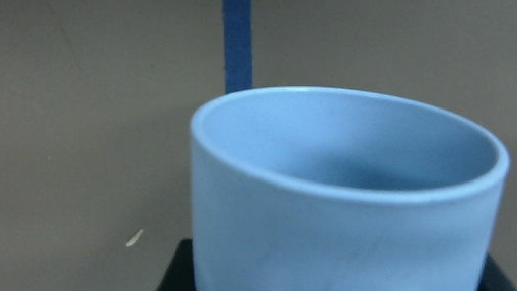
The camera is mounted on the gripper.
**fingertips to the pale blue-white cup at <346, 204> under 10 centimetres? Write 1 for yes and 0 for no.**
1

